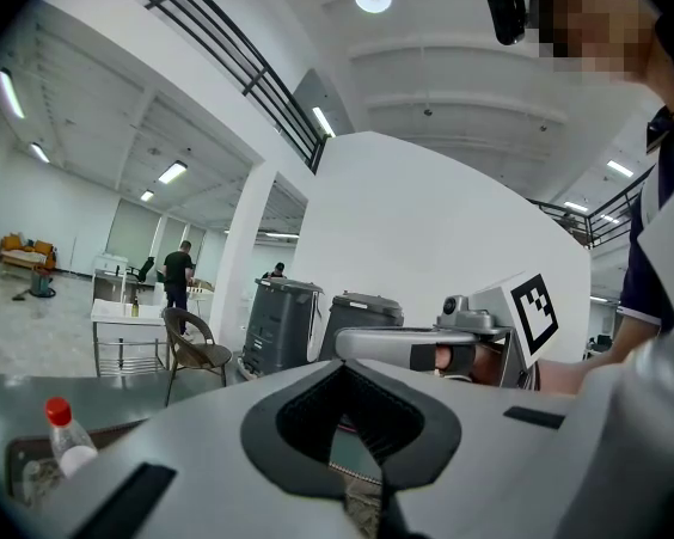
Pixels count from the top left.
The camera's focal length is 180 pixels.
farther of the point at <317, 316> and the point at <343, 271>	the point at <343, 271>
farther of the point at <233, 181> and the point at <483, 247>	the point at <233, 181>
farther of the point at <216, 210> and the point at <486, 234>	the point at <216, 210>
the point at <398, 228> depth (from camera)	2.0 meters
